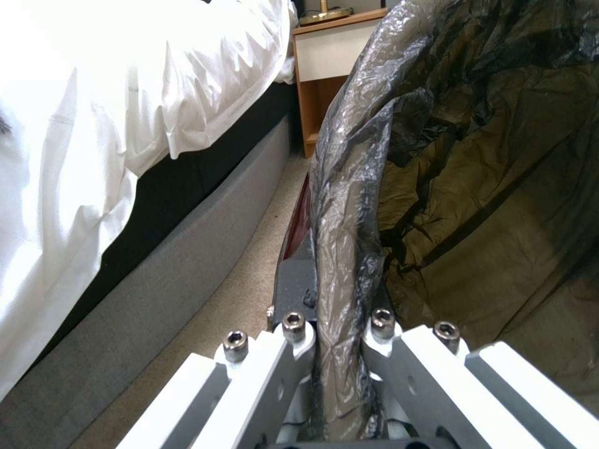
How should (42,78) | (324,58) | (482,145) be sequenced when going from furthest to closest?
1. (324,58)
2. (42,78)
3. (482,145)

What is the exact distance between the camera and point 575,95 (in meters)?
0.171

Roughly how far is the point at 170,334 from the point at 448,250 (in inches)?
25.78

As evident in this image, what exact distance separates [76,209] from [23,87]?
12.8cm

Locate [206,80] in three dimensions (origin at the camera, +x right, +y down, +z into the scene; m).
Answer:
(-0.220, -0.263, 0.723)

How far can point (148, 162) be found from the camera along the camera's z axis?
539 millimetres

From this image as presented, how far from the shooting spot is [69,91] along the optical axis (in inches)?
16.11

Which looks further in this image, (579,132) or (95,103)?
(95,103)

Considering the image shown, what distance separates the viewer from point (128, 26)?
19.48 inches

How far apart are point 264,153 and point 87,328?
68.5cm

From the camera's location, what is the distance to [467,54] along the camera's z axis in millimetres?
155

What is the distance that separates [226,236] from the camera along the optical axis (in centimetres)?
84.4

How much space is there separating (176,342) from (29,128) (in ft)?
1.466

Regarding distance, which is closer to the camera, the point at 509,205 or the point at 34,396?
the point at 509,205

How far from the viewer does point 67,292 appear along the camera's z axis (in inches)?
15.81

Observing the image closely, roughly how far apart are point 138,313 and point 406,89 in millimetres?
645

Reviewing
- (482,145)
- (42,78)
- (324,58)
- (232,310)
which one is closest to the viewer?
(482,145)

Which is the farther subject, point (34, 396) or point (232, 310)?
point (232, 310)

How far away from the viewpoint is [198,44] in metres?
0.705

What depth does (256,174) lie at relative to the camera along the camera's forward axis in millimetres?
1014

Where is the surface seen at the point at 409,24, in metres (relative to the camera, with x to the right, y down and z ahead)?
(0.048, -0.066, 0.131)

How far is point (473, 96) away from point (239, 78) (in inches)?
29.19

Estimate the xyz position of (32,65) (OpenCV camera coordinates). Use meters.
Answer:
(-0.344, -0.157, 0.388)
